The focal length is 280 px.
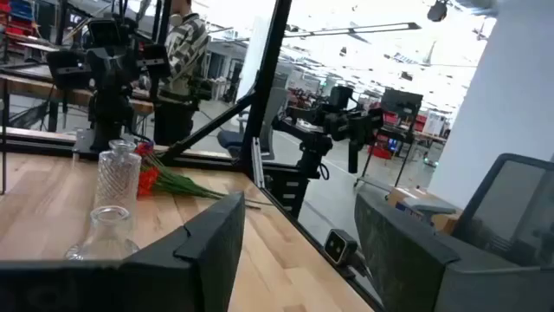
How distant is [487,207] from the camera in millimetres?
883

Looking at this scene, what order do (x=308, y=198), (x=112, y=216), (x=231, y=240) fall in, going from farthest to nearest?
(x=308, y=198)
(x=112, y=216)
(x=231, y=240)

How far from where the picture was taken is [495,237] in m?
0.830

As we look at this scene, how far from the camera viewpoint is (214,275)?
0.072 metres

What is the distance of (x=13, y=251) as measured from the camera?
0.330m

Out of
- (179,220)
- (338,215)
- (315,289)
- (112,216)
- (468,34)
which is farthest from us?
(468,34)

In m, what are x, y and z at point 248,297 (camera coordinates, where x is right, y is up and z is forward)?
(-0.040, -0.179, 0.359)

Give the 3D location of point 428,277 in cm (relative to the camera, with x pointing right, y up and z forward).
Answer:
(3.4, -2.7, 6.3)

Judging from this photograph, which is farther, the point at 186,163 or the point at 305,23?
the point at 305,23

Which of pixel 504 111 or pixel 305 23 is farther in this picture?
pixel 305 23

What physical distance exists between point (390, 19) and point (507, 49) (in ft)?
5.157

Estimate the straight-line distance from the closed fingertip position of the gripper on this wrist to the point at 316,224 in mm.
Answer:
2543

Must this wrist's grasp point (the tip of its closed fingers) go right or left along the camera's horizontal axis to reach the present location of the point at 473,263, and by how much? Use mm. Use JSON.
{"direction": "right", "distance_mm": 30}

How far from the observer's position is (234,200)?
0.096 m

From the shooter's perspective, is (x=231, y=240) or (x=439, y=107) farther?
(x=439, y=107)

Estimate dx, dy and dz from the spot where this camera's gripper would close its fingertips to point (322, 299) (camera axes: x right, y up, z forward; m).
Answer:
(0.051, -0.178, 0.281)

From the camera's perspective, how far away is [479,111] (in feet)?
9.882

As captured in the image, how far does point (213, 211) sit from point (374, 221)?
0.050m

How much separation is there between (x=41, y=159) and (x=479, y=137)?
3.601 metres

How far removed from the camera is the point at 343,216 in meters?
2.908

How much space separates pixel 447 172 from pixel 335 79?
2098 mm

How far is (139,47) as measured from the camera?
0.540 meters

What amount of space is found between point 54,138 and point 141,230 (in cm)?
41.2

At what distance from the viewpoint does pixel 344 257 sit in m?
0.460

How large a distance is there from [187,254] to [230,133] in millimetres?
2775

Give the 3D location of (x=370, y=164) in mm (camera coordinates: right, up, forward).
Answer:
(1596, -101, 4907)

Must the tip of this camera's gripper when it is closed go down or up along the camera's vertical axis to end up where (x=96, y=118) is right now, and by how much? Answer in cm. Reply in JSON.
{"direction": "up", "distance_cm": 10.9}
